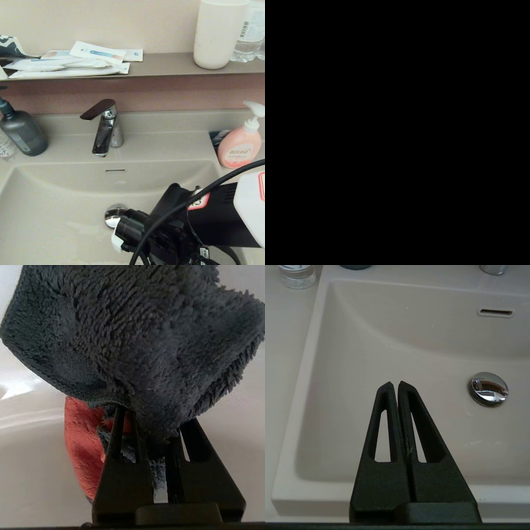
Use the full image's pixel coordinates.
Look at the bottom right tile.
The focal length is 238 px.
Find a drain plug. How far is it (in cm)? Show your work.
Location: (489, 388)
Endpoints: (471, 379), (504, 400)
Size in pixels = √((504 − 471)² + (400 − 379)²) = 39 px
Physical size ≈ 6.8 cm
Distance from the camera = focal length × physical size ÷ size in pixels = 238 × 6.8 ÷ 39 = 41.5 cm
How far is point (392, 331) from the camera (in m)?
0.453
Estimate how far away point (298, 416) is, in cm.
23.1
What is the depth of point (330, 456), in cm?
29.6
